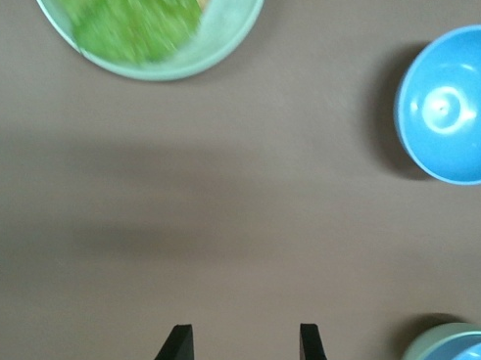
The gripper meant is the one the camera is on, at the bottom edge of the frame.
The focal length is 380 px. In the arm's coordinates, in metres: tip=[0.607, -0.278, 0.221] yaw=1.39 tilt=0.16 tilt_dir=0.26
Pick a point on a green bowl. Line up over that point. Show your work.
Green bowl: at (432, 344)
Going straight down, the gripper lands at: (244, 210)
Offset right in the picture ~ 0.186 m
Offset up in the picture ~ -0.136 m
Picture right, in the arm's axes = (cos(yaw), sin(yaw)) = (cos(1.39), sin(1.39)) = (0.180, 0.984)
Picture up, in the arm's axes = (-sin(yaw), cos(yaw)) = (-0.984, 0.180)
Move = offset right * picture right + offset up * picture up = 0.186 * (0.180, 0.984) + (-0.136) * (-0.984, 0.180) = (0.167, 0.159) m
New position = tip + move = (0.607, -0.278) + (0.167, 0.159) = (0.774, -0.119) m
Distance to move = sqrt(0.167**2 + 0.159**2) = 0.231 m
Already lined up (within 0.02 m)? 0.231 >= 0.02, so no
